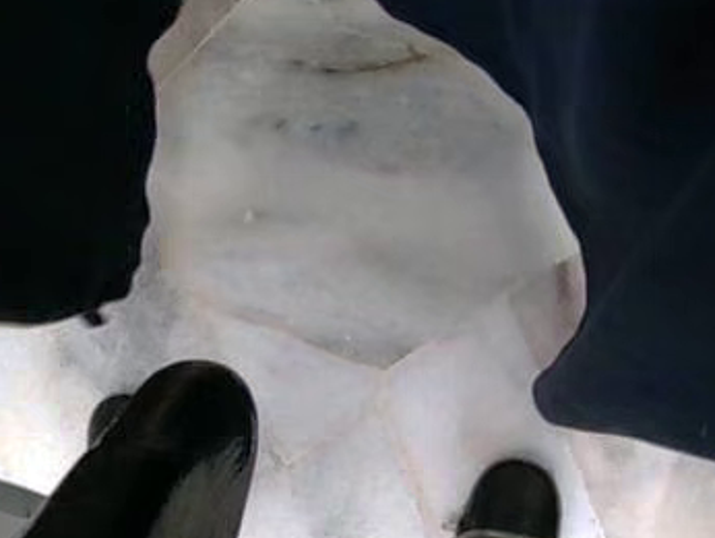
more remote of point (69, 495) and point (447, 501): point (447, 501)
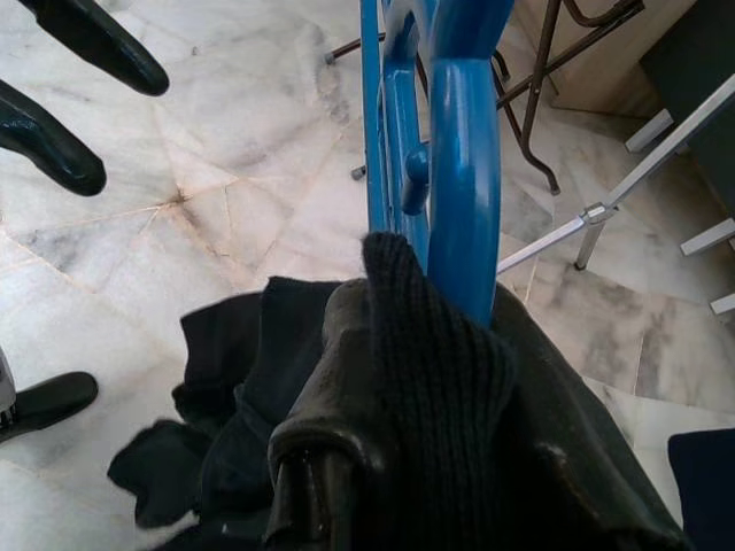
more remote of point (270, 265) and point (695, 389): point (695, 389)
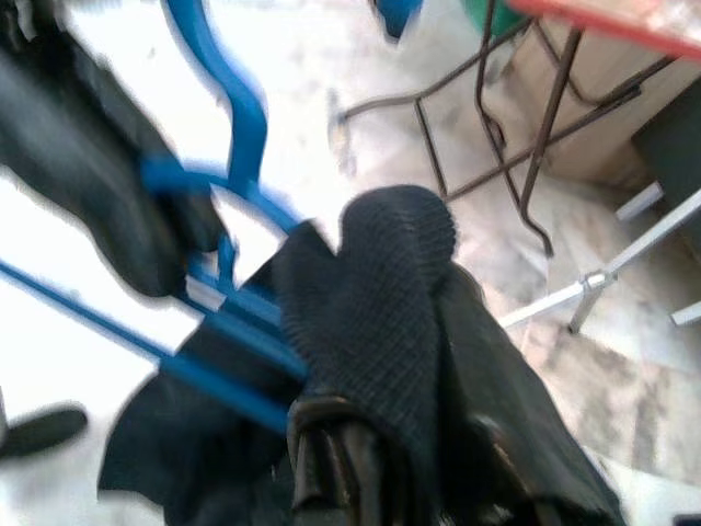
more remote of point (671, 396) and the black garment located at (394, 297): point (671, 396)
